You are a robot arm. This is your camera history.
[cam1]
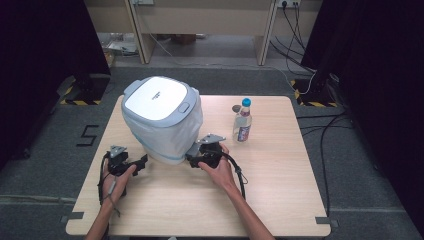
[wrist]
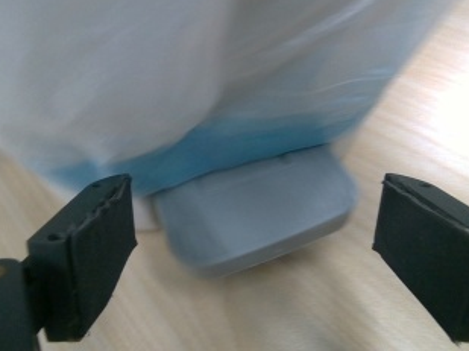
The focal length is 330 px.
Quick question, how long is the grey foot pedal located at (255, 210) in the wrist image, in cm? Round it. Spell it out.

Seven centimetres.

